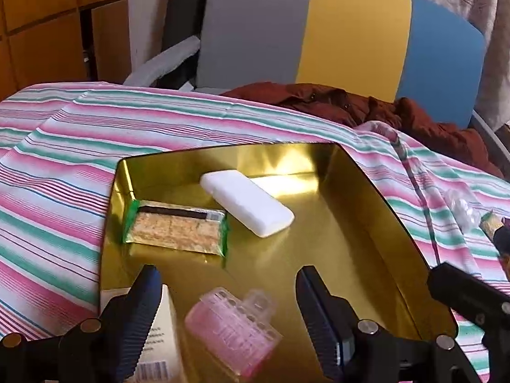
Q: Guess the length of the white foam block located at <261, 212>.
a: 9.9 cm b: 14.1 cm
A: a: 9.9 cm
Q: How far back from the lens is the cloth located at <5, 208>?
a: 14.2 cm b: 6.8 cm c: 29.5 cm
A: c: 29.5 cm
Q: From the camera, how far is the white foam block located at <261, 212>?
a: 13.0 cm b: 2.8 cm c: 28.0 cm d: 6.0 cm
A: c: 28.0 cm
